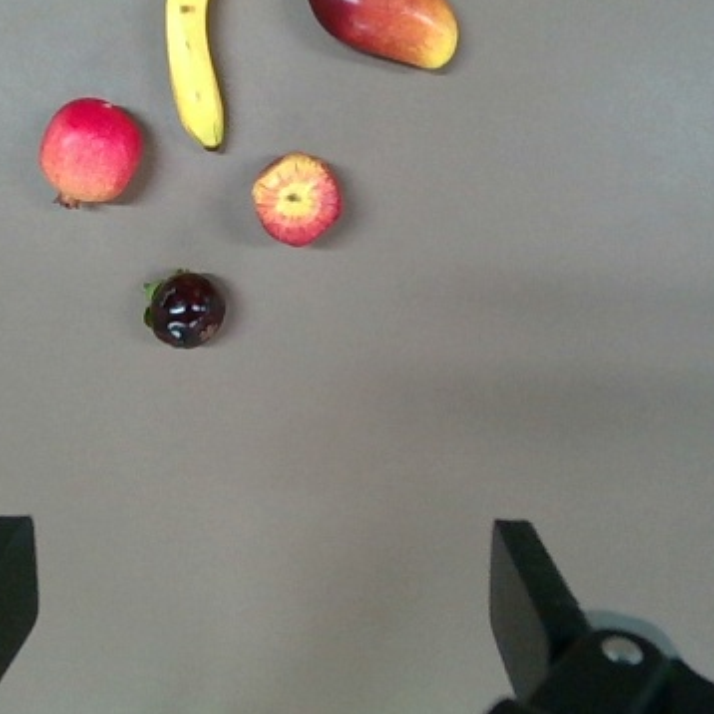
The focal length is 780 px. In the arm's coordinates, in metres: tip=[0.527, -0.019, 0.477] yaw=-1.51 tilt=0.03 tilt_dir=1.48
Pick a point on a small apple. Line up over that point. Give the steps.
Small apple: at (298, 204)
Going straight down, the gripper lands at: (316, 293)
Offset right in the image ≈ -0.011 m
Offset up in the image ≈ 0.075 m
Image right, in the arm's axes = (cos(yaw), sin(yaw)) = (cos(-1.51), sin(-1.51)) = (0.061, -0.998)
Image up, in the arm's axes = (-sin(yaw), cos(yaw)) = (0.998, 0.061)
Move = offset right × image right + offset up × image up = -0.011 × (0.061, -0.998) + 0.075 × (0.998, 0.061) = (0.074, 0.016) m
Goal = tip + move = (0.527, -0.019) + (0.074, 0.016) = (0.601, -0.003) m
Length of the move = √(0.074² + 0.016²) = 0.076 m
Lined up before moving (within 0.02 m)? 0.076 ≥ 0.02, so no
